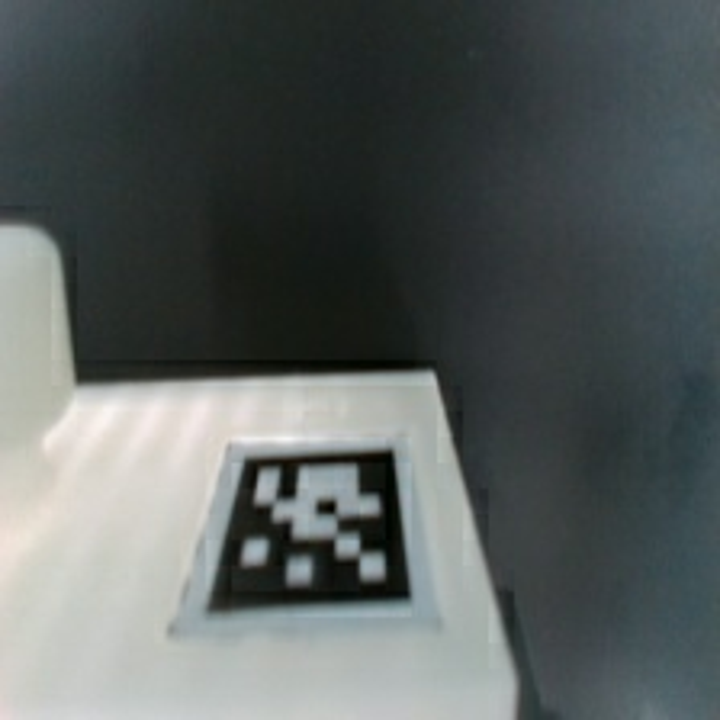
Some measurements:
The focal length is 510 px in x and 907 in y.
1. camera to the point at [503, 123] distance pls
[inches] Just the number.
3.1
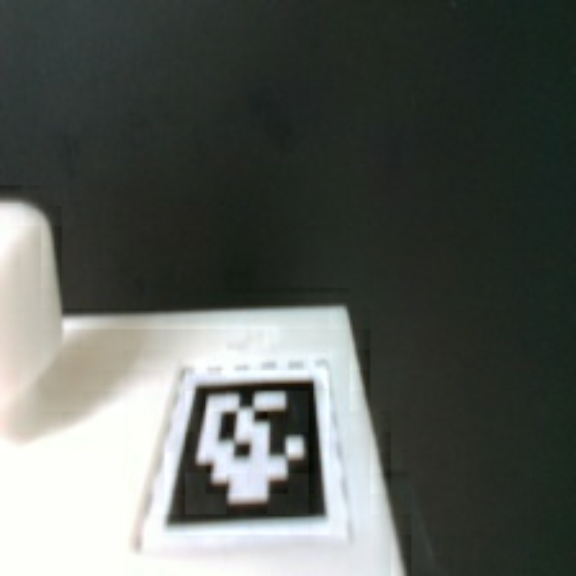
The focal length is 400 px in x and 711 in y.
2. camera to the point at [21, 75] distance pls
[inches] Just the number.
4.9
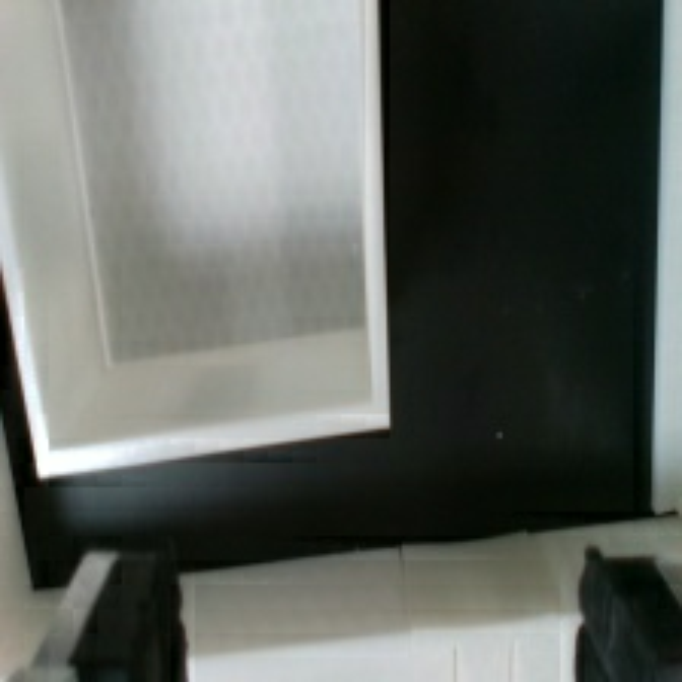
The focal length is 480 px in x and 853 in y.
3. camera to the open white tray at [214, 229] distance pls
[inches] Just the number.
6.7
